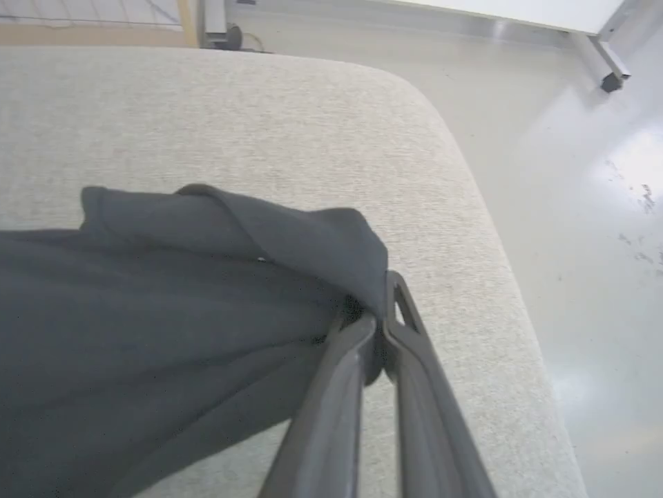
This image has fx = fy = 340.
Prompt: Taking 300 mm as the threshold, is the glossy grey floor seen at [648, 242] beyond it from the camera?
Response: yep

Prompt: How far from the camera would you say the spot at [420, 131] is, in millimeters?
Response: 287

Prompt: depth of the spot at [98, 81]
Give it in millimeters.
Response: 235

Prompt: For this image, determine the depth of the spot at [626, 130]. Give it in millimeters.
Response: 881

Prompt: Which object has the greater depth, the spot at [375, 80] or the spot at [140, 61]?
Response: spot at [375, 80]

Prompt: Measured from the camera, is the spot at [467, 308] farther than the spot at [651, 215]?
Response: nope

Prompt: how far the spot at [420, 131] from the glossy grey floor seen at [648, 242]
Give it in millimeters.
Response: 802

